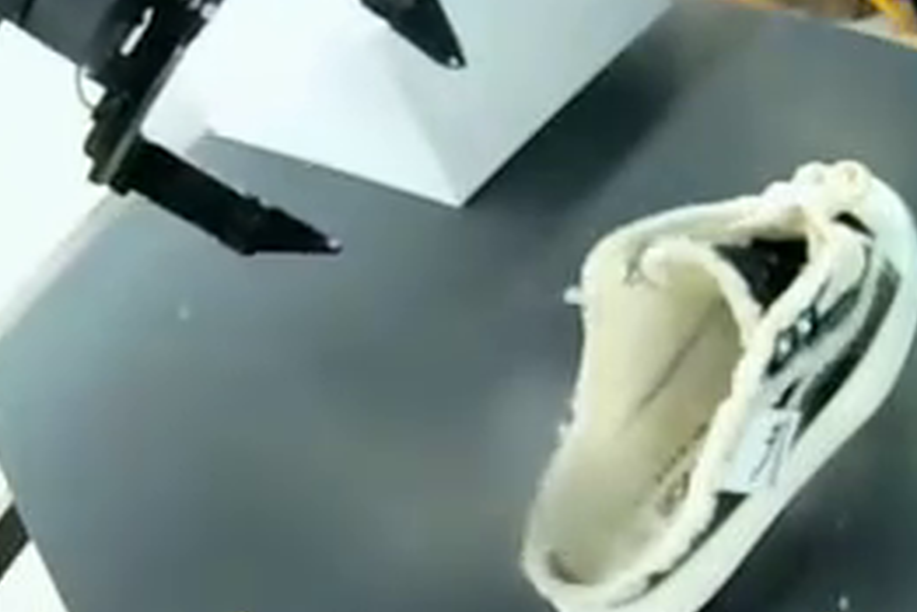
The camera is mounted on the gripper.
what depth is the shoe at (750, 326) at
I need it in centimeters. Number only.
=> 25.4
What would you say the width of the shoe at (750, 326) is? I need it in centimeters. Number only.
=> 12.5
